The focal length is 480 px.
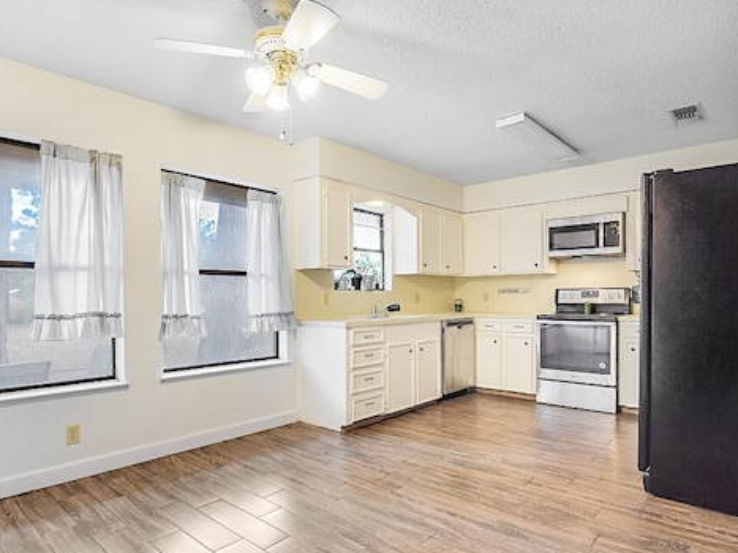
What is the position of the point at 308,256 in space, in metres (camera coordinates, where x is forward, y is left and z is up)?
(4.29, 0.54, 0.17)

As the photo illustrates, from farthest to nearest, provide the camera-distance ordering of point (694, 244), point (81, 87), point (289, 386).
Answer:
point (289, 386) → point (81, 87) → point (694, 244)

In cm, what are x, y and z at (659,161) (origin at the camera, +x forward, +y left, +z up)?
(474, -286, 112)

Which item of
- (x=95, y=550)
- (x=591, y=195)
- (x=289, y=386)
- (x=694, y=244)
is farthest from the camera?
(x=591, y=195)

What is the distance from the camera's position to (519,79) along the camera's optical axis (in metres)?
3.13

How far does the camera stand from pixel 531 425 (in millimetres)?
4152

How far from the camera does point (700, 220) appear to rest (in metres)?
2.58

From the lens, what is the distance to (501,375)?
543 centimetres

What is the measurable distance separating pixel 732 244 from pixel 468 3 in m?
1.81

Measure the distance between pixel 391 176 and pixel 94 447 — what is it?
139 inches

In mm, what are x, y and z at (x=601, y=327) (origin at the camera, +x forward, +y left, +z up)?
(4741, -2310, -515)

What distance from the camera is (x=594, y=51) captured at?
2786 mm

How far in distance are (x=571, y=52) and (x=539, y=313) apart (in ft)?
11.2

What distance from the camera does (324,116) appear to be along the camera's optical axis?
12.3 ft

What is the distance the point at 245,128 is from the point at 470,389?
3732 millimetres

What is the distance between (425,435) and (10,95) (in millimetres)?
3629

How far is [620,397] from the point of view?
4.65m

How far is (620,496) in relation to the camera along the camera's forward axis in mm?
2660

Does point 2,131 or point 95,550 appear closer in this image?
point 95,550

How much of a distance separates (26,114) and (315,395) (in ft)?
9.46

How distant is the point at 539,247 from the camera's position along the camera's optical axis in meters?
5.45

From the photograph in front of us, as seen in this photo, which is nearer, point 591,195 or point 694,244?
point 694,244
